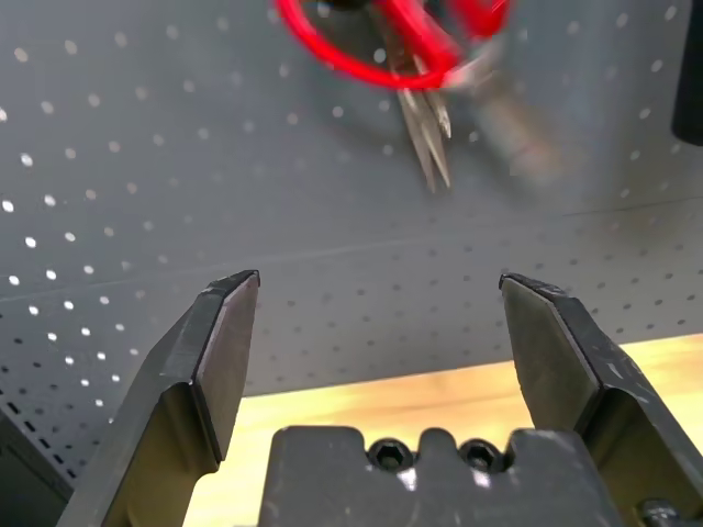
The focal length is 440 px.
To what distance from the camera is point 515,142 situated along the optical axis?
0.239 m

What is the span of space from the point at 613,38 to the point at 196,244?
251 mm

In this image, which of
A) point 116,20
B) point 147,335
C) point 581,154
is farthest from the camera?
point 147,335

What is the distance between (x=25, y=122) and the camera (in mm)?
219

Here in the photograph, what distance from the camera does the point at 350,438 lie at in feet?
0.215

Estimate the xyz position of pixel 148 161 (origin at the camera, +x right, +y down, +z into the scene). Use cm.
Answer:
(-10.8, -5.5, 23.3)

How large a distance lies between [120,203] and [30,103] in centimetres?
6.2

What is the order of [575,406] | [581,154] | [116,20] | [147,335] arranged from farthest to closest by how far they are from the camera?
[147,335] > [581,154] > [116,20] > [575,406]

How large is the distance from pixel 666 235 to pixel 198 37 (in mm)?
302

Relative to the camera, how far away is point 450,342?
319mm

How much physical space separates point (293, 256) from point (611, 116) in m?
0.197

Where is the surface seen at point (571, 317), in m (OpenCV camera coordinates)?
(0.049, 0.012, 0.095)

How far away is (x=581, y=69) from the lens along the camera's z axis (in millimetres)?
221

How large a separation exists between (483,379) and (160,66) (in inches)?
11.42

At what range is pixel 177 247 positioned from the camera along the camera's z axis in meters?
0.263

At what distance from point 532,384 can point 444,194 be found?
0.543 feet

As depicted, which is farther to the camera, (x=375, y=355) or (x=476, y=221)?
(x=375, y=355)

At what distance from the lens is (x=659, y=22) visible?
0.211m

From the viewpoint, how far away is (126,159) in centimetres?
23.2

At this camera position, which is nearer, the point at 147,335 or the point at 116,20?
the point at 116,20

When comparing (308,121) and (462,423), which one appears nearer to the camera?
(308,121)

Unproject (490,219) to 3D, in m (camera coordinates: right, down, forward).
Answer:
(0.087, -0.027, 0.265)

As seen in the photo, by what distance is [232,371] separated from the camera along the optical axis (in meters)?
0.098
